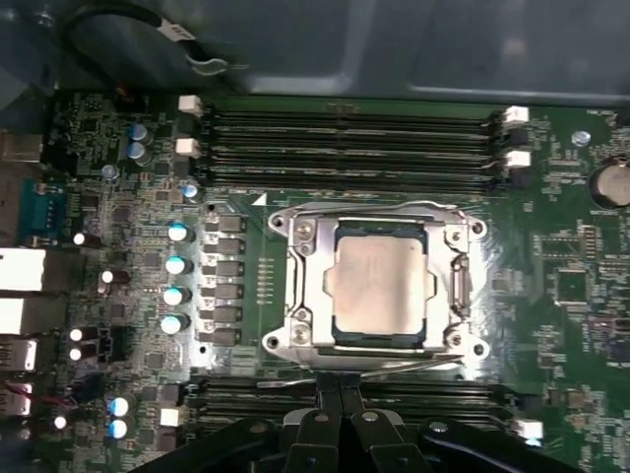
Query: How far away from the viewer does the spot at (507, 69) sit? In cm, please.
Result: ~16.6 cm
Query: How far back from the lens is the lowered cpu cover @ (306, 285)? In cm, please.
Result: ~17.6 cm
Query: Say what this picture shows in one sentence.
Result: A black gripper reaches in over a green computer motherboard with a processor in its metal socket frame.
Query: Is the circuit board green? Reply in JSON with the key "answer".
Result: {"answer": "yes"}
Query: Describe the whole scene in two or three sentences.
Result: A green motherboard is seen from above, with a processor held in a metal frame near the middle and long black memory slots above and below it. Connectors and round capacitors line the left side, and a round coin-like battery sits at the right. A black gripper comes in from the bottom edge, and a dark cable lies at the top left.
